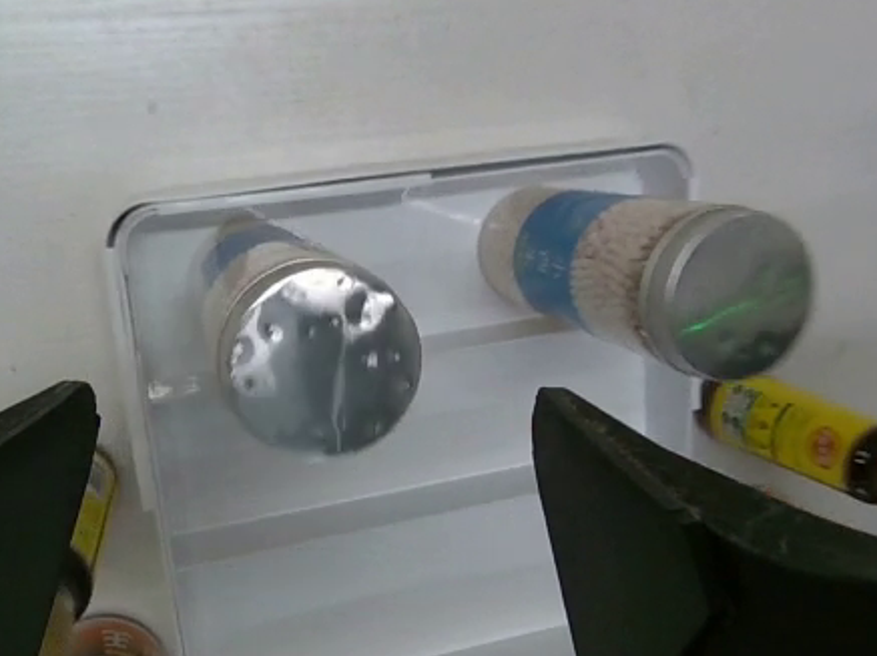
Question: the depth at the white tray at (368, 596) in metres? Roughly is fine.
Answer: 0.41 m

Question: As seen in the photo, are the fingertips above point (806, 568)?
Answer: Yes

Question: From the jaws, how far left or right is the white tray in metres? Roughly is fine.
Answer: Right by 0.02 m

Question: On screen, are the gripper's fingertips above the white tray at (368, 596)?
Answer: Yes

